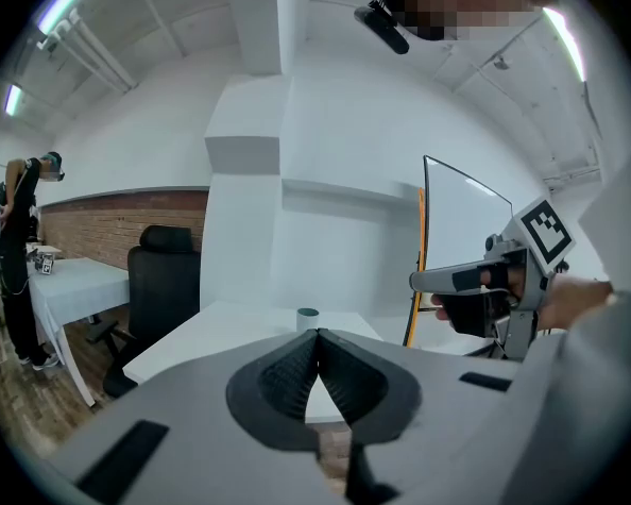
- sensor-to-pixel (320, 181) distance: 85.1 cm.
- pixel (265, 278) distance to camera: 79.9 cm.
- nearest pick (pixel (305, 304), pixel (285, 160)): Pixel (285, 160).
